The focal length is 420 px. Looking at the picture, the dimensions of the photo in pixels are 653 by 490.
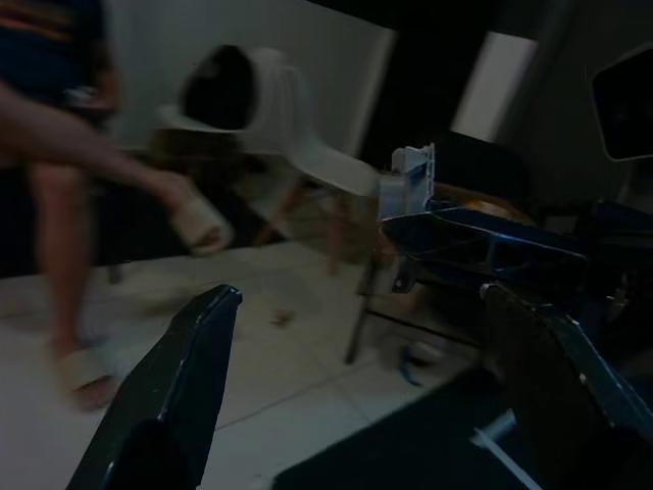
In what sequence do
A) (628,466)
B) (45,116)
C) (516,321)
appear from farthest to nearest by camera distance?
(45,116) > (516,321) > (628,466)

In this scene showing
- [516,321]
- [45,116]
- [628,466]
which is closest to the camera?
[628,466]

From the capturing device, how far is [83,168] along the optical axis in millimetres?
890

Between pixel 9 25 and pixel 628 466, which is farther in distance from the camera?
pixel 9 25

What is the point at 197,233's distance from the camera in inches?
38.21

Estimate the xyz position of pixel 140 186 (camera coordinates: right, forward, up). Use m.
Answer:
(-0.443, 0.954, 0.130)

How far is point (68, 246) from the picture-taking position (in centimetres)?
89.3

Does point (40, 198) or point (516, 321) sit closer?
point (516, 321)

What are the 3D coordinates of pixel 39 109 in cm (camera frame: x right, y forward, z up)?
(-60.1, 84.1, 27.2)

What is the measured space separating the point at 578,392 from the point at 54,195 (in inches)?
40.00

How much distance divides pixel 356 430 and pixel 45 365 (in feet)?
2.469

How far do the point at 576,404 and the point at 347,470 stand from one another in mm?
961

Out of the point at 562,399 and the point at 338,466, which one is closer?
the point at 562,399

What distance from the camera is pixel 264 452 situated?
2.999ft

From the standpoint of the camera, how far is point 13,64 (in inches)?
37.98

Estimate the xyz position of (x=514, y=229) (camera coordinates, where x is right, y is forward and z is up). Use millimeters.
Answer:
(58, 130, 4)

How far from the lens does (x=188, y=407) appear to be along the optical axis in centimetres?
7.2

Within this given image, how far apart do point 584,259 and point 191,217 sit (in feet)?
3.098

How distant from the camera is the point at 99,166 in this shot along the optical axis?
900 mm

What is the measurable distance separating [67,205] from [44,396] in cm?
42.0

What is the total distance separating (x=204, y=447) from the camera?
0.077 m

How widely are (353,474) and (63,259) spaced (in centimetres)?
79.1

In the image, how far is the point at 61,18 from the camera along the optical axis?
1.015 metres
